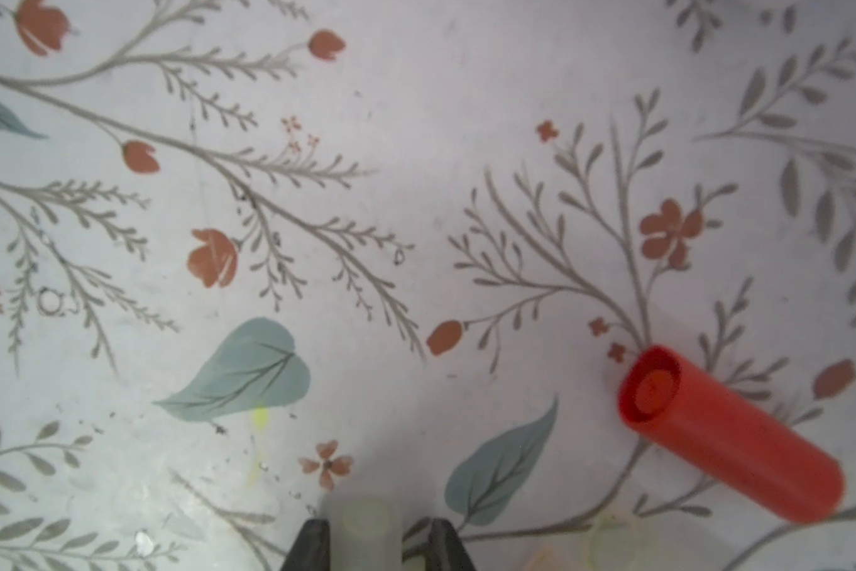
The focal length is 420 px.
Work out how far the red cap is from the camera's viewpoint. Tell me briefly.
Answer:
7.8 cm.
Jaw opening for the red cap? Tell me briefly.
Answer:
1.5 cm, roughly.
